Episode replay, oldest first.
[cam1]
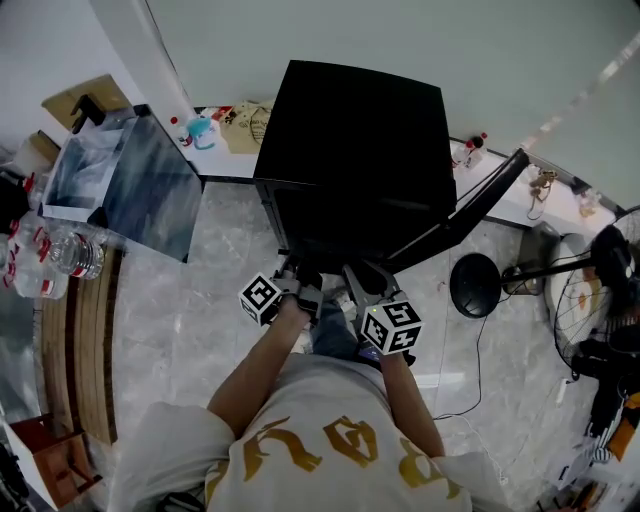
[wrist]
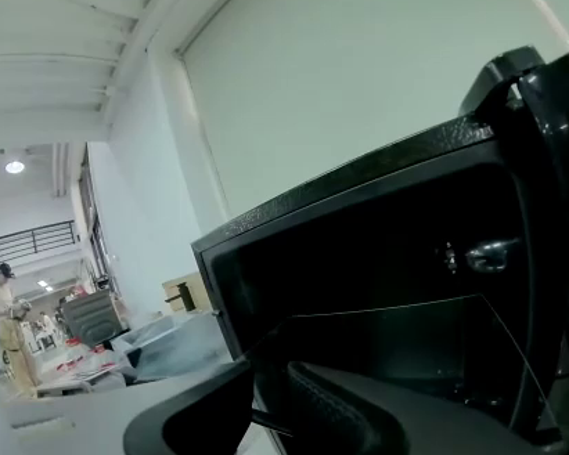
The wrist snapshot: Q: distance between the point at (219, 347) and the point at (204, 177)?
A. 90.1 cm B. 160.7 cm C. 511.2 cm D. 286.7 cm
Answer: A
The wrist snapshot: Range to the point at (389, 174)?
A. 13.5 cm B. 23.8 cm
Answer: A
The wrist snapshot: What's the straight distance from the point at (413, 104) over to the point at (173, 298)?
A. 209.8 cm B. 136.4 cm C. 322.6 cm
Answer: B
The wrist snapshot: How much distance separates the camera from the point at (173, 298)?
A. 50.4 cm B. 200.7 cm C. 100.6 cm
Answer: C
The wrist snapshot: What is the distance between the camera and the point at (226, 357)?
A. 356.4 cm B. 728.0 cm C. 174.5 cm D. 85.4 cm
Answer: D
